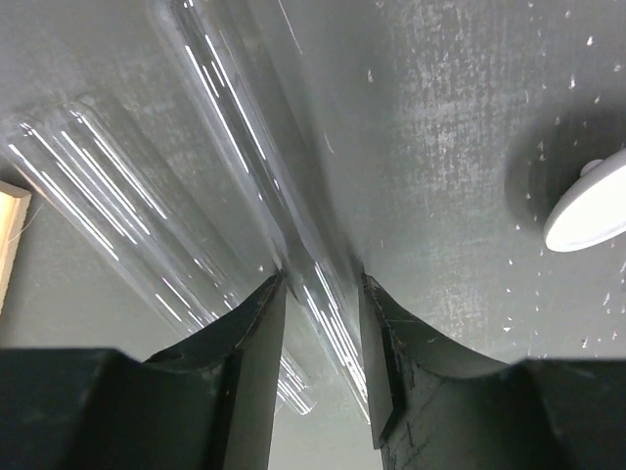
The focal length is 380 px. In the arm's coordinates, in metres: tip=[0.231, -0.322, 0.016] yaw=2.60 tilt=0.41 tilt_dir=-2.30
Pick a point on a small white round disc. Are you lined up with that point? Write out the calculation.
Small white round disc: pixel (588, 215)
Going straight down, the gripper lands at: (319, 281)
Error right in the picture ~ 0.089 m
Error up in the picture ~ 0.033 m
Picture right, in the arm's axes = (cos(yaw), sin(yaw)) = (cos(2.60), sin(2.60)) = (-0.857, 0.516)
Picture up, in the arm's axes = (-sin(yaw), cos(yaw)) = (-0.516, -0.857)
Move = error right * picture right + error up * picture up = 0.089 * (-0.857, 0.516) + 0.033 * (-0.516, -0.857) = (-0.093, 0.018) m
Goal = tip + move = (0.231, -0.322) + (-0.093, 0.018) = (0.138, -0.304) m
Length of the move = sqrt((-0.093)**2 + 0.018**2) = 0.095 m
Lined up (within 0.02 m)? 0.095 >= 0.02, so no
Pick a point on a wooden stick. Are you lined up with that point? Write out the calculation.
Wooden stick: pixel (14, 198)
Going straight down, the gripper lands at: (319, 281)
Error right in the picture ~ -0.100 m
Error up in the picture ~ 0.042 m
Picture right, in the arm's axes = (cos(yaw), sin(yaw)) = (cos(2.60), sin(2.60)) = (-0.857, 0.516)
Picture up, in the arm's axes = (-sin(yaw), cos(yaw)) = (-0.516, -0.857)
Move = error right * picture right + error up * picture up = -0.100 * (-0.857, 0.516) + 0.042 * (-0.516, -0.857) = (0.064, -0.088) m
Goal = tip + move = (0.231, -0.322) + (0.064, -0.088) = (0.295, -0.410) m
Length of the move = sqrt(0.064**2 + (-0.088)**2) = 0.109 m
Lined up (within 0.02 m)? 0.109 >= 0.02, so no
